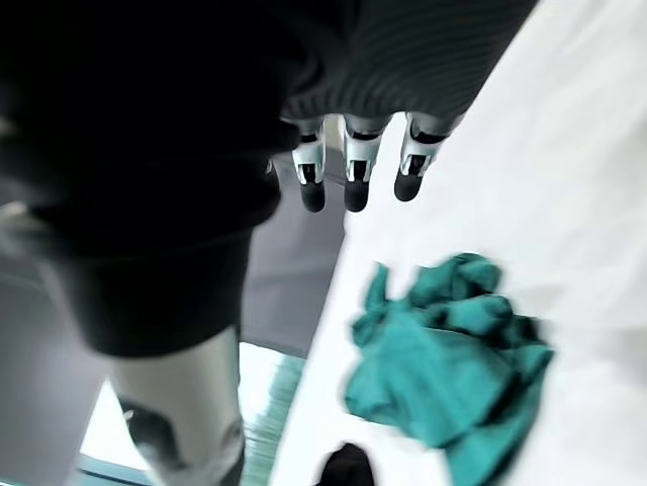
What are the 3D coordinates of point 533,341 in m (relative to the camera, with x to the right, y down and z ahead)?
(0.152, 0.060, 0.213)

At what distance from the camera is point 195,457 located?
0.069 metres

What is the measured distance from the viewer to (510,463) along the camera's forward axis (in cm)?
20.0

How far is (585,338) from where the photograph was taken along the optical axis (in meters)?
0.183

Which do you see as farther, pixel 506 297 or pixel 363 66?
pixel 506 297

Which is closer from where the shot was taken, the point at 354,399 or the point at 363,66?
the point at 363,66

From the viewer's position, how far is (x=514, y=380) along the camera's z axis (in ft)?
0.665

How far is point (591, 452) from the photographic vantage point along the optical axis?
0.531 ft

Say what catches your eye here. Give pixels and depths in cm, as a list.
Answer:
- green cloth (445,366): 23.3 cm

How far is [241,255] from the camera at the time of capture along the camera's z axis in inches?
2.50

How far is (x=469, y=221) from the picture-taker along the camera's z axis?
1.061 ft

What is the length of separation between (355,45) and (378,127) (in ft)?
0.149

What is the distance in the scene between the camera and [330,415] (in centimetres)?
51.2

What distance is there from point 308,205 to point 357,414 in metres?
0.293

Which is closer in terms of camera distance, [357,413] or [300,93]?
[300,93]

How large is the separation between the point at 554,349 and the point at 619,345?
0.036 meters

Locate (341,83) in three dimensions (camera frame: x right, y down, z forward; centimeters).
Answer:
(0.6, -4.1, 7.3)

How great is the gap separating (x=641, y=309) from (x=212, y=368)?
21.7cm
